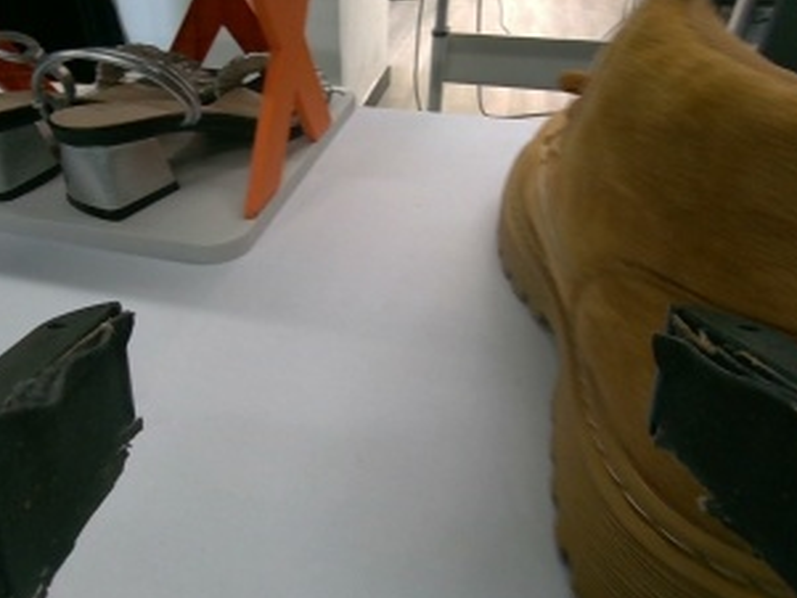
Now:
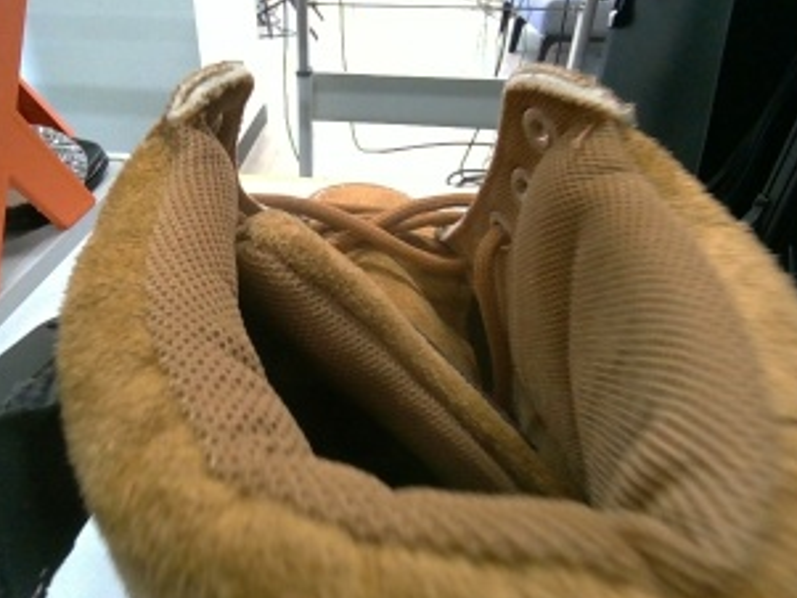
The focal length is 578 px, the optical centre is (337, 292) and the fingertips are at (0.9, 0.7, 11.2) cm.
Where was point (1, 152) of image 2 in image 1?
[295, 67]
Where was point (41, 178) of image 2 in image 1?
[309, 95]
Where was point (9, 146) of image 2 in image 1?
[299, 64]
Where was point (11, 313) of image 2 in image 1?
[286, 202]
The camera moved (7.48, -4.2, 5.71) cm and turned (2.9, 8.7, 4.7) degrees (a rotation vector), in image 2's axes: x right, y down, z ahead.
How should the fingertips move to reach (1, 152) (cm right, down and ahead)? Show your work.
Same point in image 1: (295, 67)
Lens distortion: small
Without the rotation = (295, 67) rotated by (-2.9, -8.7, -4.7) degrees = (189, 103)
Disparity in x = 189 - 1 = 188 px
Pixels from centre = 189 - 337 = -148 px
Depth = (focal length * move right - pixels from centre * move ahead) / disparity = (578 * 7.48 - (-148) * 5.71) / 188 = (4323.44 - (-845.08)) / 188 = 5168.52 / 188 = 27.5 cm
Right of the camera: about -16.2 cm
Down from the camera: about -6.7 cm
From the fingertips = (right, down, depth) - fingertips = (-16.2, -6.7, 27.5) - (0.9, 0.7, 11.2) = (-17.1, -7.4, 16.3) cm
Would the fingertips close on that exact spot? no
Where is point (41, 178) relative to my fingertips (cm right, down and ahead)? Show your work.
Same point in image 1: (309, 95)
Lens distortion: small
Without the rotation = (309, 95) rotated by (-2.9, -8.7, -4.7) degrees = (206, 130)
Disparity in x = 206 - 41 = 165 px
Pixels from centre = 206 - 337 = -131 px
Depth = (focal length * move right - pixels from centre * move ahead) / disparity = (578 * 7.48 - (-131) * 5.71) / 165 = (4323.44 - (-748.01)) / 165 = 5071.45 / 165 = 30.7 cm
Right of the camera: about -15.9 cm
Down from the camera: about -6.1 cm
From the fingertips = (right, down, depth) - fingertips = (-15.9, -6.1, 30.7) - (0.9, 0.7, 11.2) = (-16.8, -6.8, 19.5) cm
Would the fingertips close on that exact spot? no
